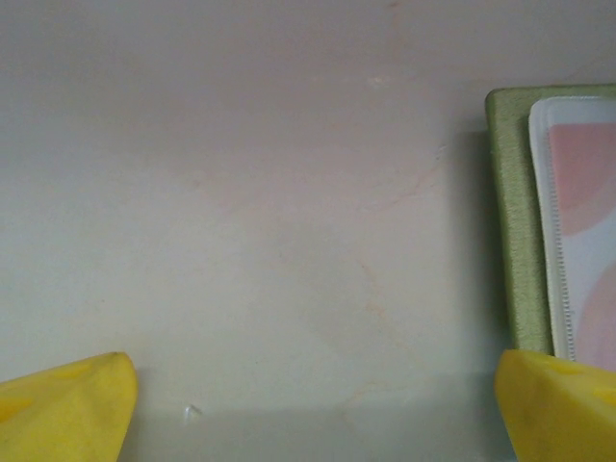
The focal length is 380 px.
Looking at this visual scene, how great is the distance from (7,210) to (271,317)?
79 millimetres

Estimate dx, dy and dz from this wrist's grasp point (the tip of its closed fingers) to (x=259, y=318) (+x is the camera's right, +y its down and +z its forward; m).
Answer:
(-0.015, -0.011, 0.011)

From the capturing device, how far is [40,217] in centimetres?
10.4

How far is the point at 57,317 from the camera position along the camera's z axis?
102 mm

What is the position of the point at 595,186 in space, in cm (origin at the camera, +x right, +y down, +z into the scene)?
(7.7, -1.2, 10.0)

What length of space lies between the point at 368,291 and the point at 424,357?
0.024 meters

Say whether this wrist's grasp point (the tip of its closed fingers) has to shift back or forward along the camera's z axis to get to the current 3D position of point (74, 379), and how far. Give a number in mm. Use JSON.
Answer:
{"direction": "back", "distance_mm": 17}

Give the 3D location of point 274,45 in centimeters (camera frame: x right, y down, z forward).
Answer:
(-1.0, -5.4, 11.1)

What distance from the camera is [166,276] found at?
10.4 cm

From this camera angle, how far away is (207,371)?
0.336ft

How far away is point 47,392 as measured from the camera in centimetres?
7.1

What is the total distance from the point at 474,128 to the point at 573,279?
49 millimetres

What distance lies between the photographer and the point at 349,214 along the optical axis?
0.108 meters

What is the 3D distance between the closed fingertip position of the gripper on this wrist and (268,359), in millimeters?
16

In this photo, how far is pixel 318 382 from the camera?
0.103 m

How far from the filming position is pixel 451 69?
113mm

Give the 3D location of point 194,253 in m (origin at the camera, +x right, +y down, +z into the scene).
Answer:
(-0.031, 0.006, 0.105)

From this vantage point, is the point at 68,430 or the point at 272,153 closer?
the point at 68,430

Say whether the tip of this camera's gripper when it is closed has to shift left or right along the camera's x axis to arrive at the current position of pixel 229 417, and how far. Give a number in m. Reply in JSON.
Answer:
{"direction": "left", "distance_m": 0.023}

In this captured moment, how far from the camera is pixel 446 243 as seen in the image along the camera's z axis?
0.356 feet

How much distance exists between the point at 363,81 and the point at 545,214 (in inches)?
2.45

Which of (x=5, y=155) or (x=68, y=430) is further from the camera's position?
(x=5, y=155)

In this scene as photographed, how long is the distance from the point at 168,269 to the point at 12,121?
0.061 m

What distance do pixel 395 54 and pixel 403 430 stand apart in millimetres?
108
